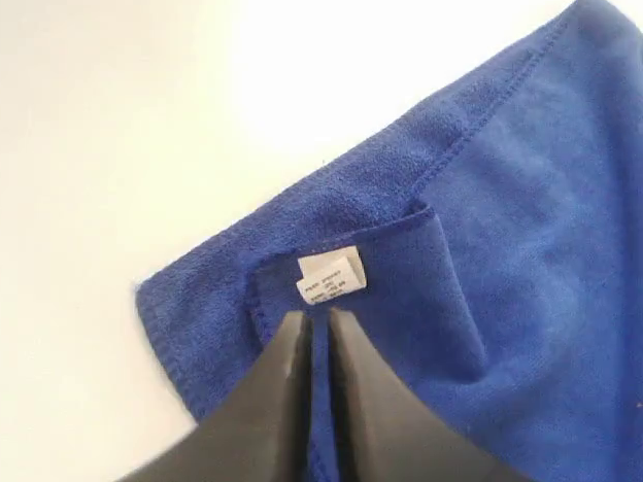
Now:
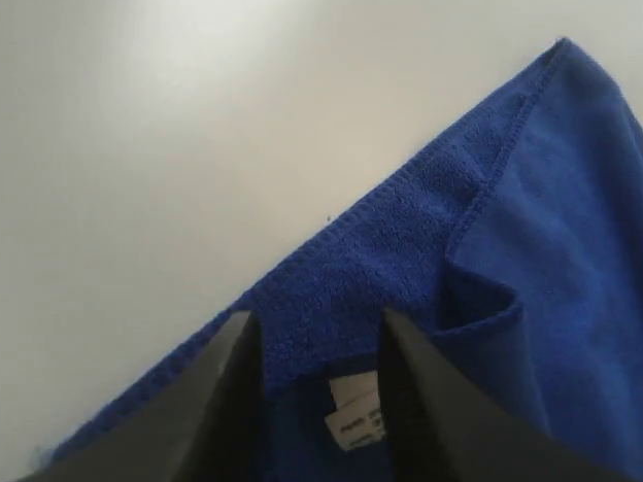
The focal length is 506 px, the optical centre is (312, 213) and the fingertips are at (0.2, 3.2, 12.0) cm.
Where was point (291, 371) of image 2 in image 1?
[272, 251]
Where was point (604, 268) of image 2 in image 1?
[590, 200]
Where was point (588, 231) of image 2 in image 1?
[578, 168]
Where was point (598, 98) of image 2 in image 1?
[612, 43]
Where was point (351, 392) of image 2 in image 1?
[313, 267]
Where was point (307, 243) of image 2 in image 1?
[305, 178]
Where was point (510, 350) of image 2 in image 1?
[423, 241]
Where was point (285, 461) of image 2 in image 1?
[270, 306]
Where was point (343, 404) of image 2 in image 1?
[307, 274]
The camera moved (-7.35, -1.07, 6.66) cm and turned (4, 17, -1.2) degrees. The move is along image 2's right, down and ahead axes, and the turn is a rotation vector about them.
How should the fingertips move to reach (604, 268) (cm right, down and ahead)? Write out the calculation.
Match in image 1: (590, 200)
Lens distortion: small
Without the rotation = (590, 200) rotated by (-4, -17, 1.2) degrees = (418, 239)
Disparity in x = 418 - 604 = -186 px
Pixels from centre = 418 - 312 = 106 px
Depth = (focal length × move right - pixels from centre × move ahead) / disparity = (506 × (-7.35) - 106 × 6.66) / (-186) = (-3719.1 - 705.96) / (-186) = -4425.06 / (-186) = 23.8 cm
Right of the camera = (x - centre x) × depth / focal length = (604 - 312) × 23.8 / 506 = 13.7 cm
Down from the camera = (y - centre y) × depth / focal length = (268 - 213) × 23.8 / 506 = 2.6 cm
From the fingertips = (right, down, depth) - fingertips = (13.7, 2.6, 23.8) - (0.2, 3.2, 12.0) = (13.5, -0.6, 11.8) cm
Between the fingers? no
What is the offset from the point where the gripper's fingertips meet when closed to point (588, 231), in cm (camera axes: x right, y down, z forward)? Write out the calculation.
Match in image 1: (578, 168)
Lens distortion: small
Without the rotation = (578, 168) rotated by (-4, -17, 1.2) degrees = (408, 210)
Disparity in x = 408 - 588 = -180 px
Pixels from centre = 408 - 312 = 96 px
Depth = (focal length × move right - pixels from centre × move ahead) / disparity = (506 × (-7.35) - 96 × 6.66) / (-180) = (-3719.1 - 639.36) / (-180) = -4358.46 / (-180) = 24.2 cm
Right of the camera = (x - centre x) × depth / focal length = (588 - 312) × 24.2 / 506 = 13.2 cm
Down from the camera = (y - centre y) × depth / focal length = (231 - 213) × 24.2 / 506 = 0.9 cm
From the fingertips = (right, down, depth) - fingertips = (13.2, 0.9, 24.2) - (0.2, 3.2, 12.0) = (13.0, -2.3, 12.2) cm
Between the fingers? no
